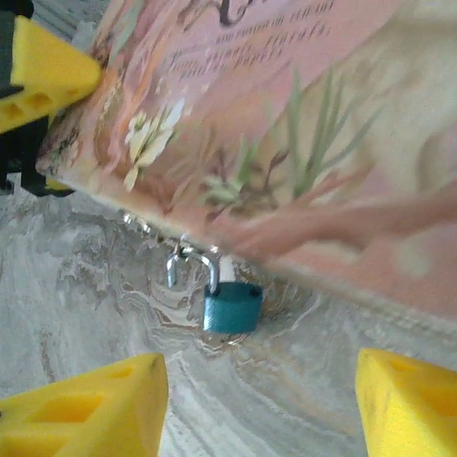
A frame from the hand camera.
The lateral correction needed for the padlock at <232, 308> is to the left.
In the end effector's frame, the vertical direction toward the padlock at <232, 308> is down.
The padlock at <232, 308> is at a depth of 154 mm.
